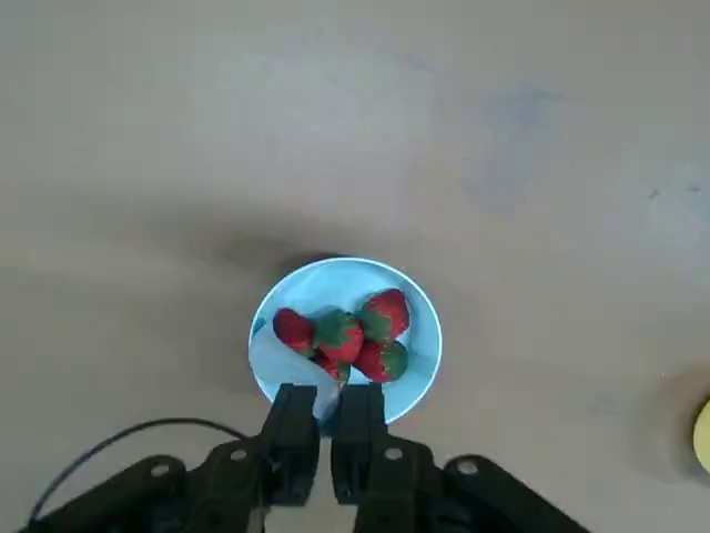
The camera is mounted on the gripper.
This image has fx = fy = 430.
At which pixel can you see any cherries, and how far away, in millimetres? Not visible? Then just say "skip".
skip
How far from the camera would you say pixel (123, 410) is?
About 306 millimeters.
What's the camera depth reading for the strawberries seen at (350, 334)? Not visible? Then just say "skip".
About 271 millimeters.
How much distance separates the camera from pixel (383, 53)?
About 271 millimeters.
